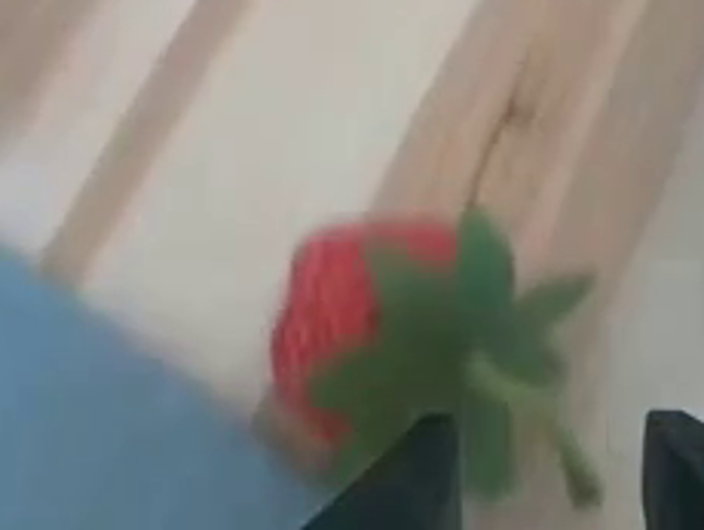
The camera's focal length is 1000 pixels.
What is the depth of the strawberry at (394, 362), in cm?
14.0
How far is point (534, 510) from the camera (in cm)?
13.6
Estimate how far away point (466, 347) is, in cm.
13.6
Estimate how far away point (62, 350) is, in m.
0.149
